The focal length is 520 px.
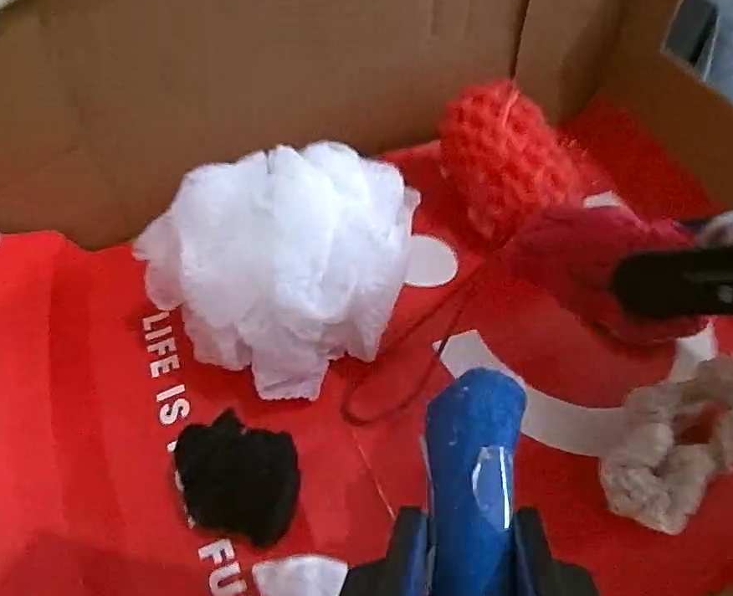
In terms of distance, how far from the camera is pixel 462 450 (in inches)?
4.62

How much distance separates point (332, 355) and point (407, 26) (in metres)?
0.154

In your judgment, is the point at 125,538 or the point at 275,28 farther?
the point at 275,28

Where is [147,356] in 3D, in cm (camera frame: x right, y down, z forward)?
(-9.4, 2.1, 20.4)

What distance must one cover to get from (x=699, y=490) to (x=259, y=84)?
0.780ft

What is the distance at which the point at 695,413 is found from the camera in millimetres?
164

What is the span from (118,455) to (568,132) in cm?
29.6

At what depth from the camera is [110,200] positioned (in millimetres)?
224

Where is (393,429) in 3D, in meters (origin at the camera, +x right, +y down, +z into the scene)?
(0.009, 0.046, 0.177)

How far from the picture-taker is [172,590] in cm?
14.6

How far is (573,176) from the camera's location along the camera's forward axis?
0.669 feet

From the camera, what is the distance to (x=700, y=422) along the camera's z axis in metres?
0.164

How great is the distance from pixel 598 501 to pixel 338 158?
150mm

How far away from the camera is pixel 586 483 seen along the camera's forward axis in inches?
6.36

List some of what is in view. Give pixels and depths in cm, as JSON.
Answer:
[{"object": "box", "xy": [299, 31], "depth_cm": 20.1}, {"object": "blue roll", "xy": [475, 475], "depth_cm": 11.2}]

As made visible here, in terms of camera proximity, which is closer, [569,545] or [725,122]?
[569,545]

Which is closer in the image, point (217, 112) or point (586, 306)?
point (586, 306)

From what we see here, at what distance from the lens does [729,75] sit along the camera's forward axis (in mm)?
574
